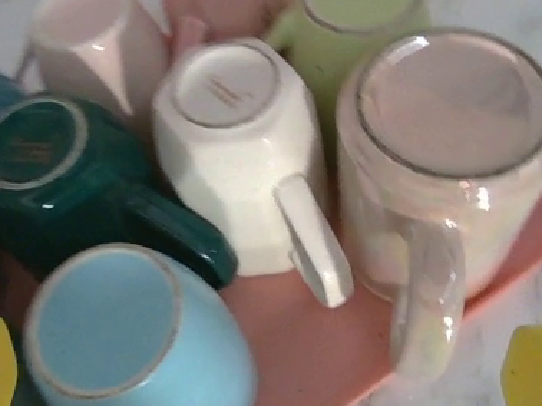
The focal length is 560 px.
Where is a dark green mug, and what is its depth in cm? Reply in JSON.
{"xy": [62, 172], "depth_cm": 22.1}
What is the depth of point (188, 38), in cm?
30.0
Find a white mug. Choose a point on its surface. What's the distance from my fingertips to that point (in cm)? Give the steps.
Where the fingertips would meet: pixel (258, 352), depth ≈ 9.5 cm
White mug: pixel (234, 142), depth ≈ 22.4 cm
Ahead = object depth - fingertip depth = 22.4 - 9.5 = 12.9 cm
Right of the fingertips ≈ -0.8 cm
Down from the fingertips ≈ -4.3 cm
Distance = sqrt(ahead^2 + right^2 + down^2) = sqrt(12.9^2 + (-0.8)^2 + (-4.3)^2) = 13.6 cm
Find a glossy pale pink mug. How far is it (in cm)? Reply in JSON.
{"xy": [449, 158], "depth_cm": 19.9}
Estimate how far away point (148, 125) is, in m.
0.309
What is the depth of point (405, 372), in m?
0.221
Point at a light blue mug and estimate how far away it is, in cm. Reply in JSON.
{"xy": [142, 359], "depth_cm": 18.6}
